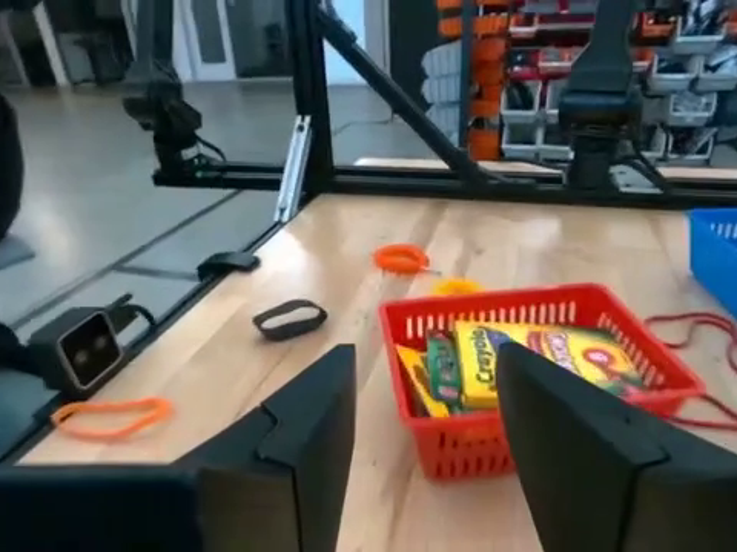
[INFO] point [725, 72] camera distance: 173 cm.
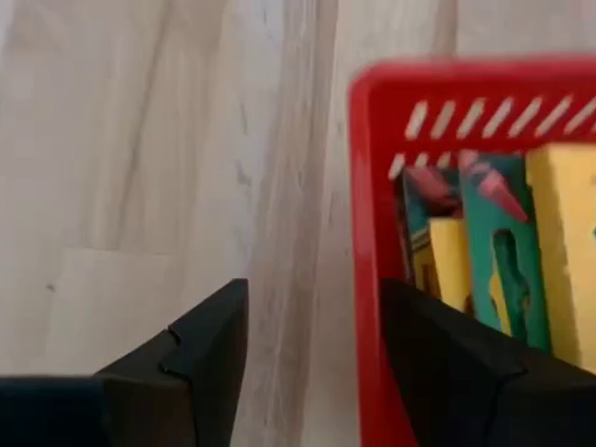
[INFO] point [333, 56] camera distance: 16 cm.
